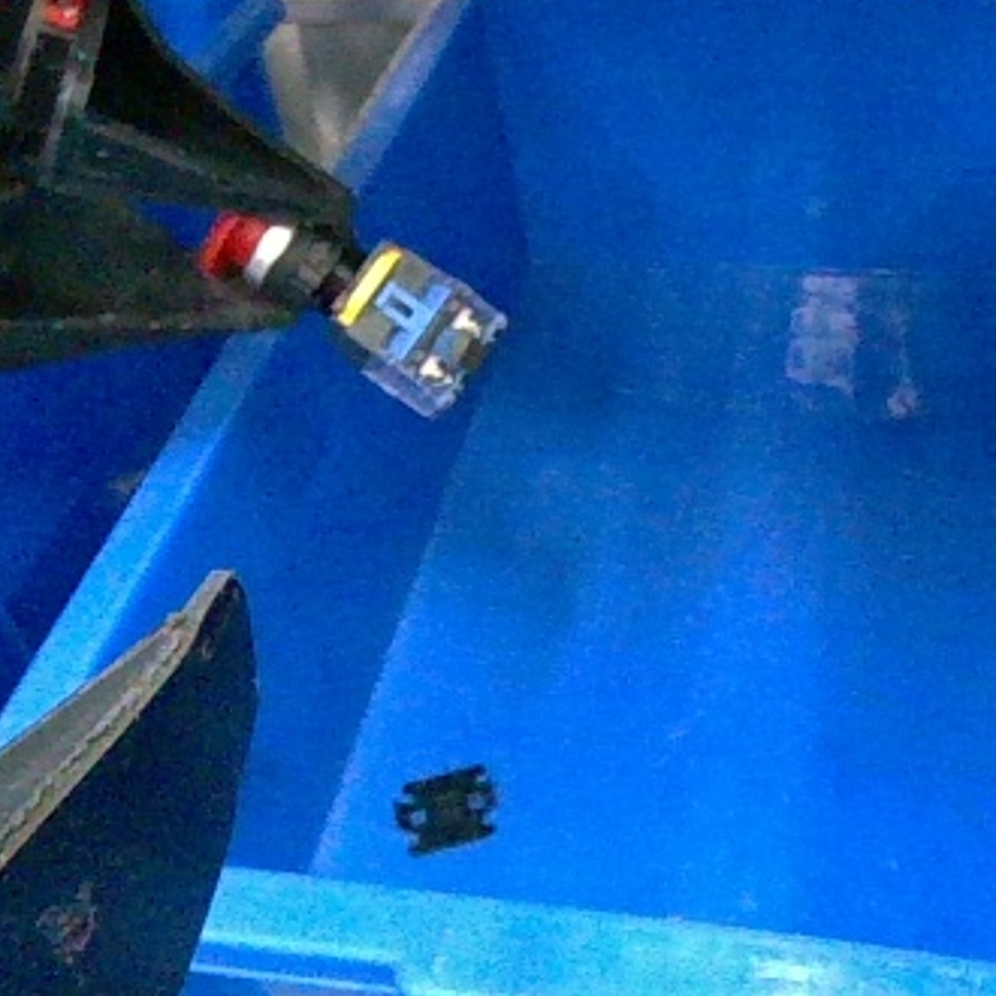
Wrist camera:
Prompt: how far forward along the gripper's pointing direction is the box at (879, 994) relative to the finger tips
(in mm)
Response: Around 60 millimeters forward.

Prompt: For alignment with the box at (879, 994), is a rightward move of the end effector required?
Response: Yes

